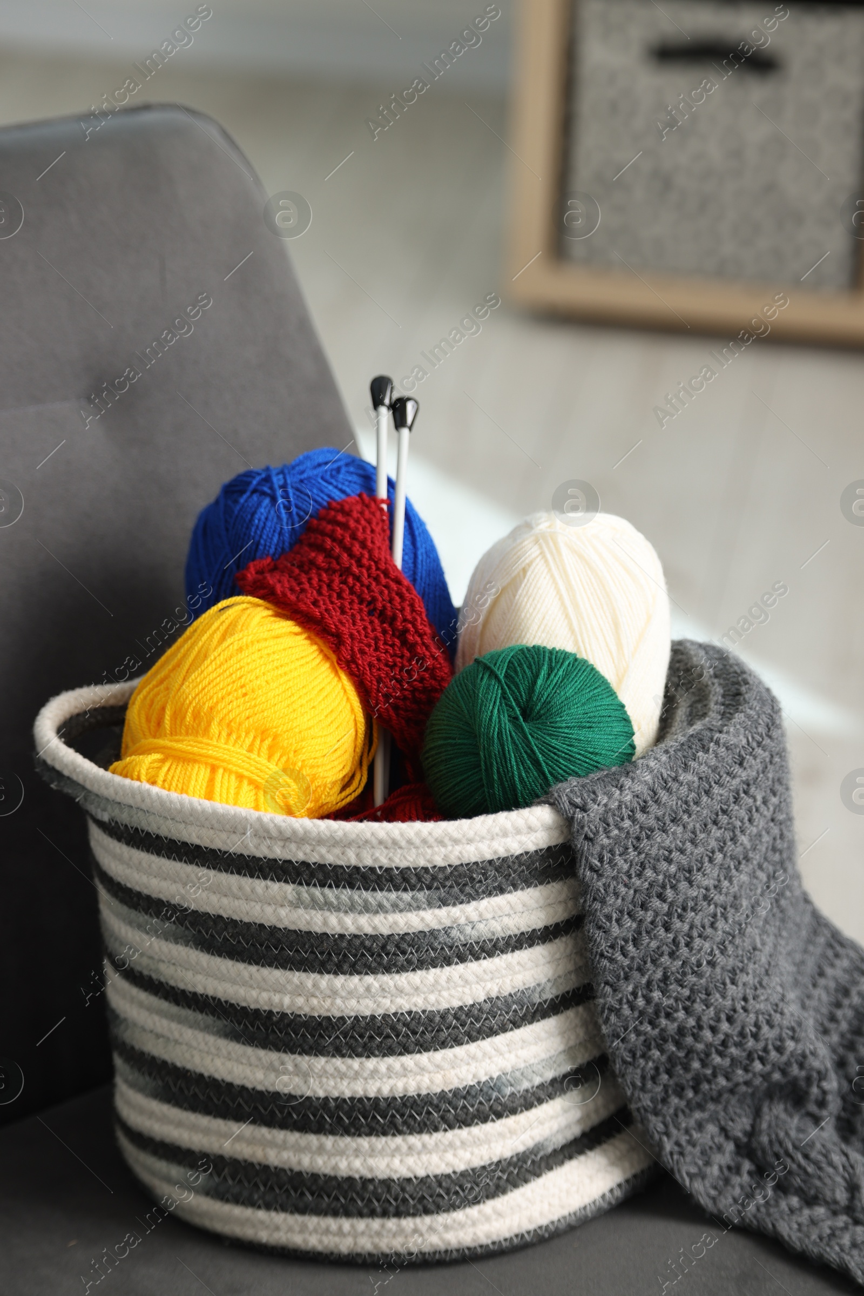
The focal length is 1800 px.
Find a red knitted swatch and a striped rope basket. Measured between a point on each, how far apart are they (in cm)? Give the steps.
Red knitted swatch: pixel (362, 615), depth ≈ 83.7 cm
Striped rope basket: pixel (346, 1019), depth ≈ 77.3 cm
Difference in the image plane ≈ 17.5 cm
Depth difference = 83.7 - 77.3 = 6.4 cm
Straight-line distance = sqrt(difference in the image plane^2 + depth difference^2) = sqrt(17.5^2 + 6.4^2) = 18.6 cm
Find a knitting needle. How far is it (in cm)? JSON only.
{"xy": [381, 490], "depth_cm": 87.6}
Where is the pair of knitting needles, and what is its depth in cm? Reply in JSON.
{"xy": [397, 541], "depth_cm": 85.8}
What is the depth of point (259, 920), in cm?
77.0
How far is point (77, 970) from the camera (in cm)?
95.8
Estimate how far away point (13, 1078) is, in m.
0.932
